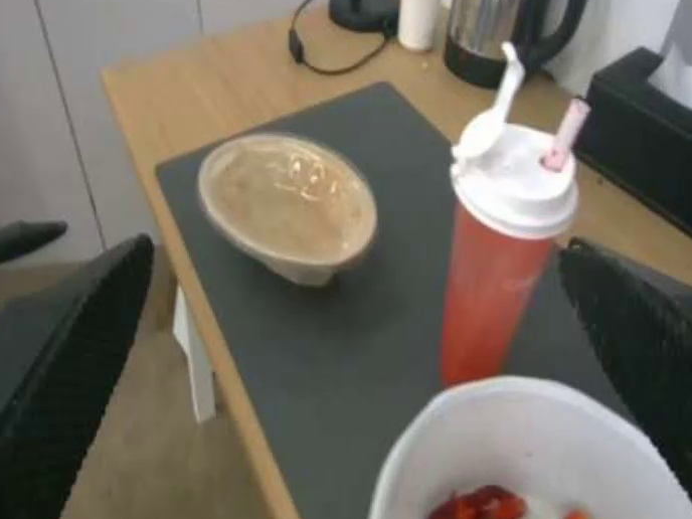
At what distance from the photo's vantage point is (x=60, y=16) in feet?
3.96

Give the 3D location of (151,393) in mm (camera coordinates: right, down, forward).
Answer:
(-560, 289, 1366)

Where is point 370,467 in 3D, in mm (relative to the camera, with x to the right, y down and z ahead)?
(21, 137, 432)

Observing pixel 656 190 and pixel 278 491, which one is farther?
pixel 656 190

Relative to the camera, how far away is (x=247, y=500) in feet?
4.00

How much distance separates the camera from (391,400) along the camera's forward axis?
47.1 cm

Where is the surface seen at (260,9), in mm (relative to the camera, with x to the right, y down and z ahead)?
(-250, -541, 1382)

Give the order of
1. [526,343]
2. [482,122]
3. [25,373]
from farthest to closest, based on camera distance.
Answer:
[526,343] > [482,122] > [25,373]

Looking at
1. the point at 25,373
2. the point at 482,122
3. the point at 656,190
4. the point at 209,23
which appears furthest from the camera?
the point at 209,23

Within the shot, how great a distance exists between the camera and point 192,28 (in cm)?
134.5

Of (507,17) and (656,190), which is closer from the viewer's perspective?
(656,190)

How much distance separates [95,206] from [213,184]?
1.20 metres

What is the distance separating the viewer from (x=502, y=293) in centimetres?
38.5

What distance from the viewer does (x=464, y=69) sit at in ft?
2.72

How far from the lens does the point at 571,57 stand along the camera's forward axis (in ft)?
2.73

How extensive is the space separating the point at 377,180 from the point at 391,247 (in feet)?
0.33

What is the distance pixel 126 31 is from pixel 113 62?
79 millimetres

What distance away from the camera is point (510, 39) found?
78.4 cm

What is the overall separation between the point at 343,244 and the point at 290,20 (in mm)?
557

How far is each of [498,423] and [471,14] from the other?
56.3 centimetres

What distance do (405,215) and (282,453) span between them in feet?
0.95

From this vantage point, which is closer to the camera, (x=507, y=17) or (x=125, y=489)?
(x=507, y=17)

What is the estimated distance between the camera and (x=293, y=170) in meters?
0.58
